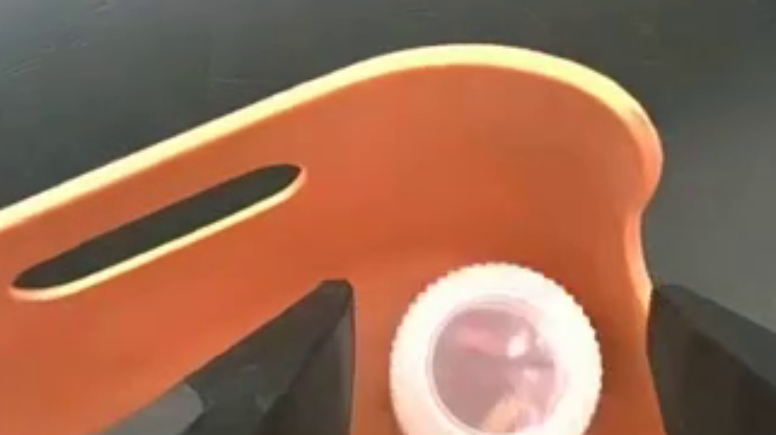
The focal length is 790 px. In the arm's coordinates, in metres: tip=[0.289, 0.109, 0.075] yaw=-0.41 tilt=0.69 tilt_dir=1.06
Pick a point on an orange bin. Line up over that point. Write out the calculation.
Orange bin: at (139, 305)
Spot straight below the gripper: (452, 373)
Error right in the image ~ -0.065 m
Error up in the image ~ 0.009 m
Image right, in the arm's axes = (cos(yaw), sin(yaw)) = (cos(-0.41), sin(-0.41)) = (0.917, -0.399)
Image up, in the arm's axes = (-sin(yaw), cos(yaw)) = (0.399, 0.917)
Move = error right * image right + error up * image up = -0.065 * (0.917, -0.399) + 0.009 * (0.399, 0.917) = (-0.056, 0.034) m
Target = tip + move = (0.289, 0.109) + (-0.056, 0.034) = (0.233, 0.143) m
Length of the move = sqrt((-0.056)**2 + 0.034**2) = 0.066 m
Lined up before moving (within 0.02 m)? 0.066 >= 0.02, so no
